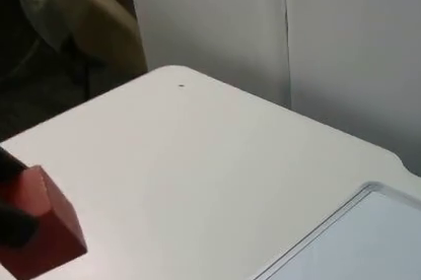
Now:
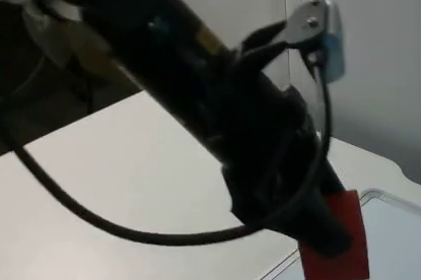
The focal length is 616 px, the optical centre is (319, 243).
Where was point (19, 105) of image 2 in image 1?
[15, 86]
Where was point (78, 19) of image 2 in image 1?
moved
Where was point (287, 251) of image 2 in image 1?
[287, 245]
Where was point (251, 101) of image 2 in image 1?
moved
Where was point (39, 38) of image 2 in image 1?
[34, 19]
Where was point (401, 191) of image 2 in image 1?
[402, 184]
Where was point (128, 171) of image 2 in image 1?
[125, 162]
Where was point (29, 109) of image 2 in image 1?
[26, 90]
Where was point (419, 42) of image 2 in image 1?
out of view
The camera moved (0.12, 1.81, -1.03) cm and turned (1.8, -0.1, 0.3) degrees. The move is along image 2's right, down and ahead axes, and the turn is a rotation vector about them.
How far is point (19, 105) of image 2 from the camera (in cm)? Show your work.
Same point in image 1: (15, 86)
Lens distortion: too large to triangulate
Depth by eye ≈ 259.9 cm
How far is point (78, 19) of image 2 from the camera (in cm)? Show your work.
Same point in image 1: it moved, so can't triangulate
Depth by eye ≈ 33.3 cm
